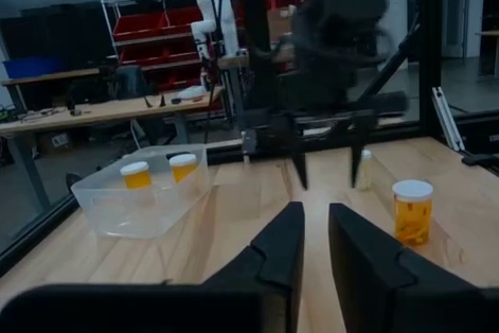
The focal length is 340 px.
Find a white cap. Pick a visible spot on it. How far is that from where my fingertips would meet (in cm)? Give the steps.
Where the fingertips would meet: at (322, 222), depth ≈ 11.0 cm
White cap: at (411, 190), depth ≈ 39.7 cm
Forward = object depth - fingertip depth = 39.7 - 11.0 = 28.7 cm
Right of the fingertips ≈ 13.0 cm
Down from the fingertips ≈ 1.3 cm
Distance = √(forward² + right² + down²) = √(28.7² + 13.0² + 1.3²) = 31.5 cm
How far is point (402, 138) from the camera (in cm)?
77.7
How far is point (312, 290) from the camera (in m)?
0.36
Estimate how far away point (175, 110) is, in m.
2.10
